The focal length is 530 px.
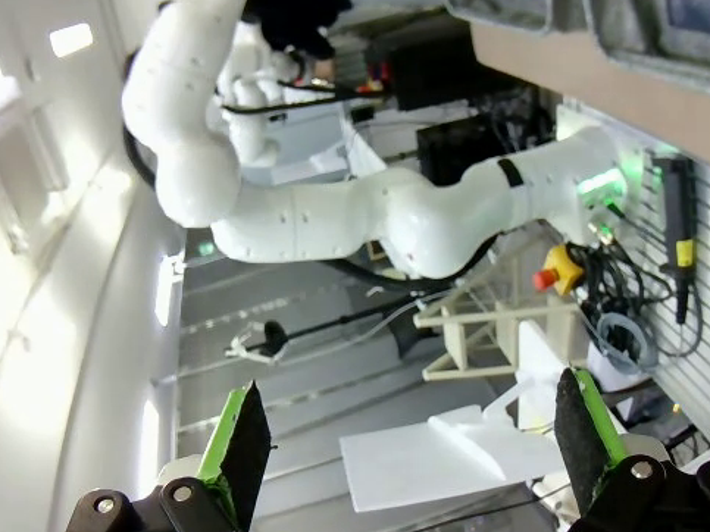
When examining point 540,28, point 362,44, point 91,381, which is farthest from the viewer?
point 91,381

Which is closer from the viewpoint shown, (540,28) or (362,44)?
(540,28)

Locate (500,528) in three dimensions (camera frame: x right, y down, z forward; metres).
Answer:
(1.000, 1.848, 3.376)

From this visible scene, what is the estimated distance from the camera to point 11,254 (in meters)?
2.19

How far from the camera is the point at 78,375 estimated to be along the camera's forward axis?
2.54 meters

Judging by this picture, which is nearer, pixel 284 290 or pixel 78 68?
pixel 78 68

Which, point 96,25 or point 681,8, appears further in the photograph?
point 96,25

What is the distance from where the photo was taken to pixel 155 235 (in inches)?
179.26

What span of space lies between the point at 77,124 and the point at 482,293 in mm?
2930

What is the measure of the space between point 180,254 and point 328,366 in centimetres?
203.3

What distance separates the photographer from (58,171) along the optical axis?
2.90m

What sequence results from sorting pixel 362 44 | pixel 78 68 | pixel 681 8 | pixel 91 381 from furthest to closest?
pixel 78 68 → pixel 91 381 → pixel 362 44 → pixel 681 8

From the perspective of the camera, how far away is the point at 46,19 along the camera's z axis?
9.977 ft

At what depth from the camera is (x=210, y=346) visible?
13.919ft

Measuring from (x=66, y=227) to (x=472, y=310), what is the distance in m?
2.31

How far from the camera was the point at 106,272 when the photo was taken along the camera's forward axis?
327.8 cm

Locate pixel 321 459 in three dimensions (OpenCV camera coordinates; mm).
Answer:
(-236, 1306, 3484)

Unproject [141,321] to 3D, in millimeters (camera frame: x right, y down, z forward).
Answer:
(-1540, 402, 3678)

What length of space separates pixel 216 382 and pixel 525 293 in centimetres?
242.7

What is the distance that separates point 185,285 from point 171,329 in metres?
0.70

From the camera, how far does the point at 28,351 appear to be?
2.13 meters

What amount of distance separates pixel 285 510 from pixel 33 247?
2260 mm

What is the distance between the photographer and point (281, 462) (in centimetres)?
349.5
